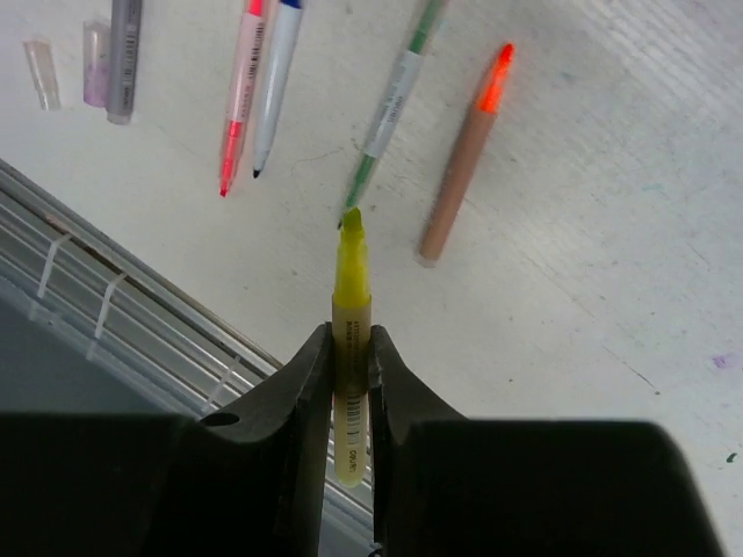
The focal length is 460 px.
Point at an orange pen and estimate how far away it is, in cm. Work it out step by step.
Position in the image: (483, 113)
Endpoints: (423, 259), (510, 45)
Size in pixels = √((510 - 423)² + (259 - 45)²) = 231 px
Physical size ≈ 10.1 cm
Distance = focal length × physical size / size in pixels = 460 × 10.1 / 231 = 20.1 cm
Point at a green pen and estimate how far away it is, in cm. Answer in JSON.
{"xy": [409, 64], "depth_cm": 18.9}
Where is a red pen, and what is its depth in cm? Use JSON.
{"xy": [251, 23], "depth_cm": 19.8}
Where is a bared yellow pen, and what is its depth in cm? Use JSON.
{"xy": [352, 295], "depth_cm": 12.9}
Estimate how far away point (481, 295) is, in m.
0.245
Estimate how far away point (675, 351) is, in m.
0.232
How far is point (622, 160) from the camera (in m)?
0.194
